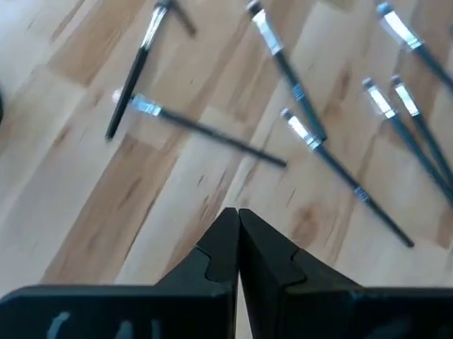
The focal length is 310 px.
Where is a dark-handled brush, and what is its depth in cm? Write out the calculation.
Position in the image: (315, 144)
Edge pixels: (282, 111), (413, 246)
Apparent size = √((413 - 282)² + (246 - 111)²) = 188 px
Real size ≈ 14.4 cm
Depth = focal length · real size / apparent size = 310 · 14.4 / 188 = 23.7 cm
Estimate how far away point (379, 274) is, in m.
0.225
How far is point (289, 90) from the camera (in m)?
0.252
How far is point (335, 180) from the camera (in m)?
0.238
